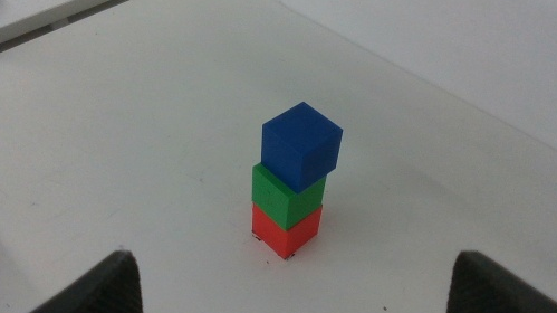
**Question:** is the gripper right of the blue cube at pixel [301, 134]
True or false?
**Answer:** false

**Question:** What's the forward offset of the green cube at pixel [286, 205] from the fingertips along the tool axis?
**Answer:** approx. 30.7 cm

**Question:** How far in front of the end effector tip, along its axis, is the blue cube at pixel [301, 134]?
**Answer:** approx. 30.0 cm

